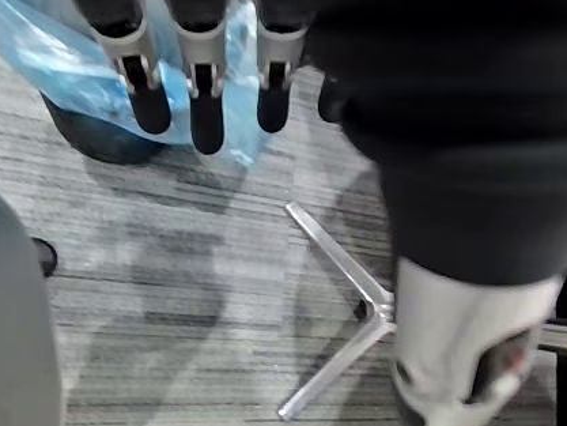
At what distance from the camera does the spot at pixel (354, 349) appear (centimeters)? Roughly 65 centimetres
delta depth the spot at pixel (276, 180) vs the spot at pixel (121, 340) (centimeters)? Roughly 13 centimetres
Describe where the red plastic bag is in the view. The plastic bag is blue, at the top left.
Tell me the distance from the viewpoint to the spot at pixel (293, 52). Report lengths in centimeters. Roughly 14 centimetres
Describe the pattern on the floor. The floor has thin, uneven streaks in light and dark grey.
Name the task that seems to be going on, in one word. Unclear
